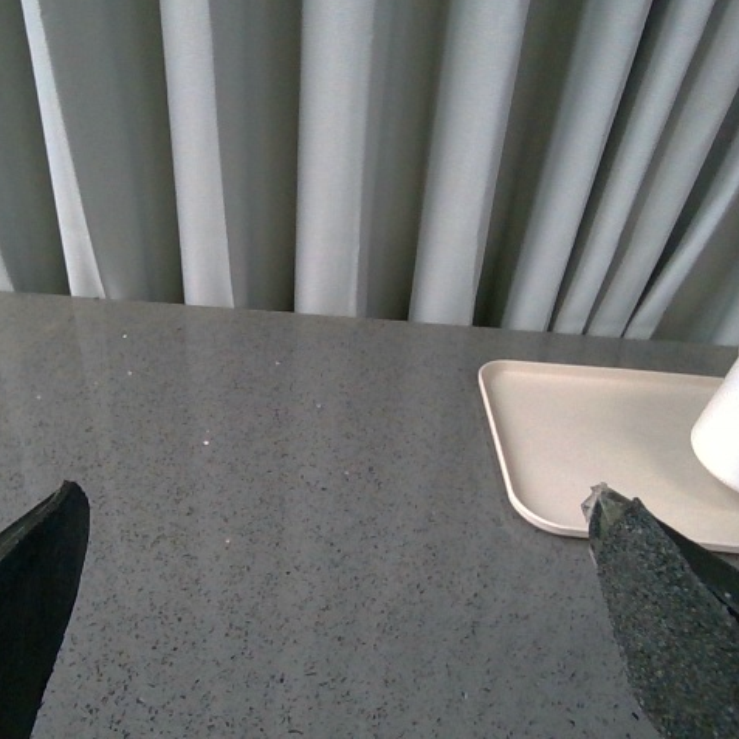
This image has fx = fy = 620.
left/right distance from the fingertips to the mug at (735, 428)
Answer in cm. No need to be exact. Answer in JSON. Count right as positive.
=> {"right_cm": 30}
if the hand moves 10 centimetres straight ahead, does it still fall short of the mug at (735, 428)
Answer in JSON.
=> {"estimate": true}
